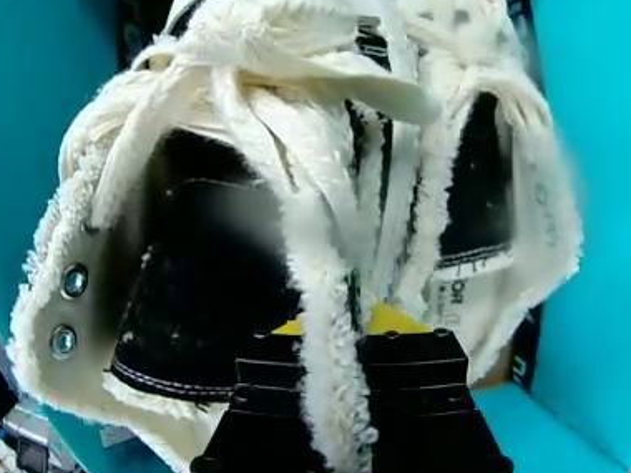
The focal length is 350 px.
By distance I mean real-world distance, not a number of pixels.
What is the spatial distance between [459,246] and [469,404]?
0.273ft

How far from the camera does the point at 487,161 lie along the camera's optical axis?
14.5 cm

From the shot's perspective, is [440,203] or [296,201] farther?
[440,203]

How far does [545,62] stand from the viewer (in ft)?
0.509

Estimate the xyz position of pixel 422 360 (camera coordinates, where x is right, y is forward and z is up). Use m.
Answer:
(0.025, 0.079, -0.031)

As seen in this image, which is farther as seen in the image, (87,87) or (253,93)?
(87,87)

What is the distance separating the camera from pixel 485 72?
0.390 feet

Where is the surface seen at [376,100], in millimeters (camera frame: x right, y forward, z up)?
(16, 91, 37)

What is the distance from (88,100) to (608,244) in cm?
28.0

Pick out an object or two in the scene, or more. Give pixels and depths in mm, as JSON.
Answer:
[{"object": "shoe", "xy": [273, 161], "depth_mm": 82}, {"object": "teal shoebox", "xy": [603, 78], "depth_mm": 116}]

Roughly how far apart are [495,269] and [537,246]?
2.3 centimetres

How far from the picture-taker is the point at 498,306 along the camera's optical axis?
0.592 feet

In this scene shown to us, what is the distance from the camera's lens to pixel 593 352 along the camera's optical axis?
159mm

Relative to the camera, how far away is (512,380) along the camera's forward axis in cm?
25.2

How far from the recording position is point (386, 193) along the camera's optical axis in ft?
0.377

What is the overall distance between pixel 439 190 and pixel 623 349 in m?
0.153

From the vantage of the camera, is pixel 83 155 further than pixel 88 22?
No

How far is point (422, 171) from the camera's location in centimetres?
12.3
